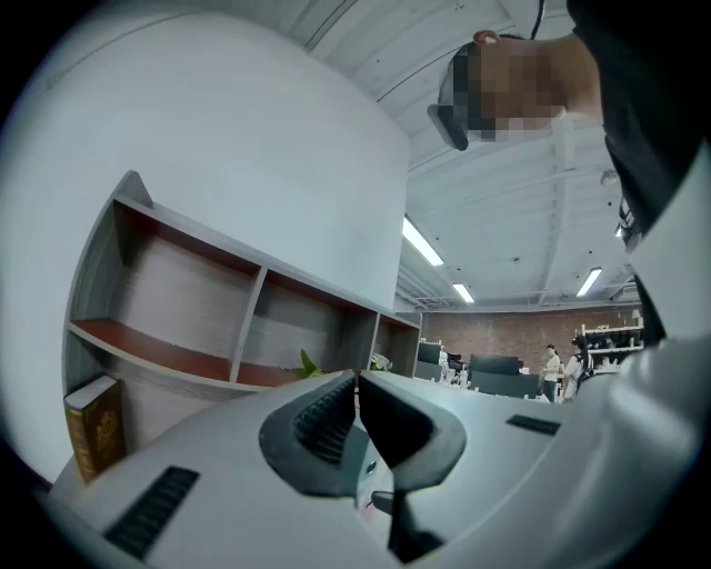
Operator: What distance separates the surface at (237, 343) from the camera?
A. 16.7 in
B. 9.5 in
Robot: B
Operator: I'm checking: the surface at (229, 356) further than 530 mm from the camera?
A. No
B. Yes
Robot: A
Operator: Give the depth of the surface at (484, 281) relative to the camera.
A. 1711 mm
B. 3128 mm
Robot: B
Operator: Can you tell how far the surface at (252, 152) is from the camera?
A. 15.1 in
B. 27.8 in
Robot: A
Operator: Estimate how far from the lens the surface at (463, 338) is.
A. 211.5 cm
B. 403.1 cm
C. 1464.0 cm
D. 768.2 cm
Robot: B
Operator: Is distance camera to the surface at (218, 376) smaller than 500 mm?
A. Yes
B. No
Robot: A
